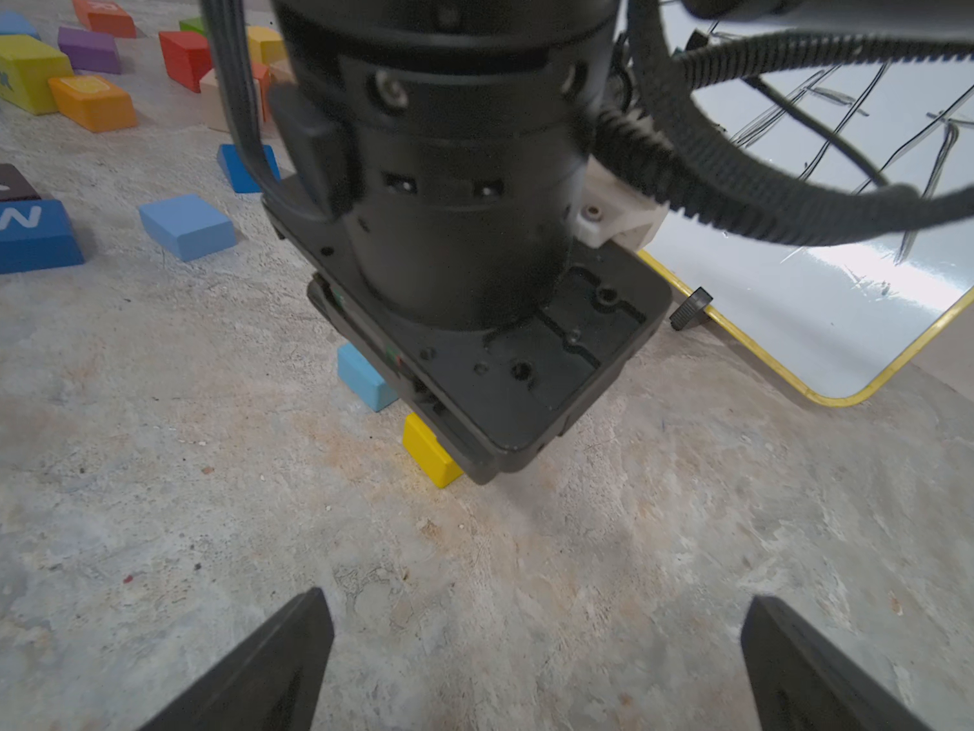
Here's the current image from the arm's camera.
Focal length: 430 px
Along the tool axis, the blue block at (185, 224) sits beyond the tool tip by 17.6 cm.
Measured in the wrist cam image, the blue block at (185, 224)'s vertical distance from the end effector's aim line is 4.9 cm up.
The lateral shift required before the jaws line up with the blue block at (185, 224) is 18.8 cm to the left.
